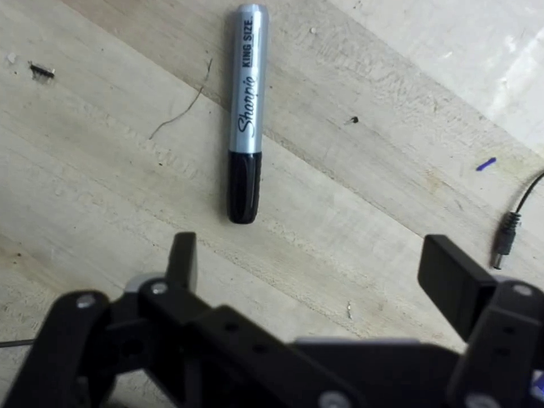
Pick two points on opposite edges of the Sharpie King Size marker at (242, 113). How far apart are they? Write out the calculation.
Actual span ≈ 1.9 cm
Opposite edges: (231, 113), (262, 114)
Apparent span = √((262 − 231)² + (114 − 113)²) = 31 px
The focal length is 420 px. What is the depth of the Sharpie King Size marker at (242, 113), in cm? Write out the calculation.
Depth = focal length × actual span ÷ apparent span = 420 × 1.9 ÷ 31 = 25.7 cm
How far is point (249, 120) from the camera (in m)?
0.26
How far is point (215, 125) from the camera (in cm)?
28.4
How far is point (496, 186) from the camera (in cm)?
29.8
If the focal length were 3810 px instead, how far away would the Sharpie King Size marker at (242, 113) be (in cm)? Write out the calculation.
Depth = focal length × actual span ÷ apparent span = 3810 × 1.9 ÷ 31 = 233.5 cm
